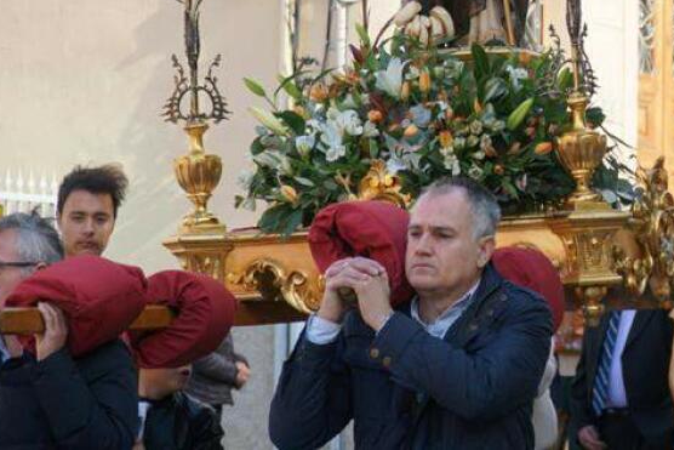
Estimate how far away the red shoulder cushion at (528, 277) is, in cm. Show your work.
Opposite edges: (495, 249), (562, 321)
True size: about 25.5 cm
Size in pixels = sqrt((562 - 495)^2 + (321 - 249)^2) = 98 px
Focal length: about 2360 px
Distance = focal length * true size / size in pixels = 2360 * 25.5 / 98 = 614.1 cm
